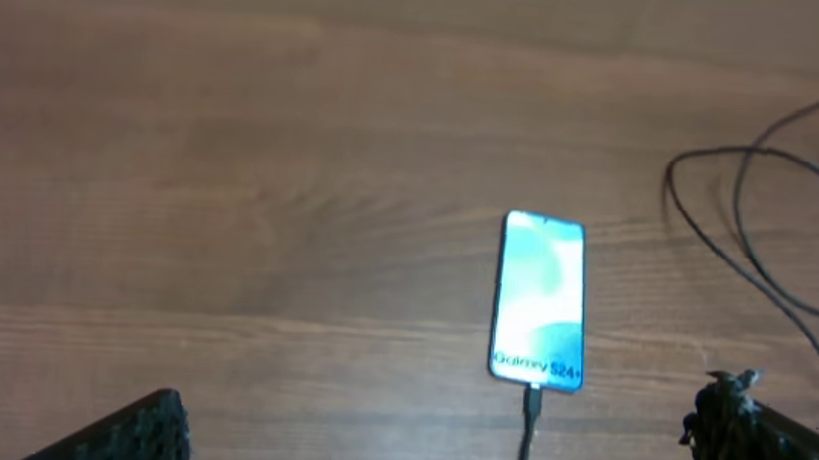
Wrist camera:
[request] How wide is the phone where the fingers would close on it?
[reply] Maybe 7.4 cm.
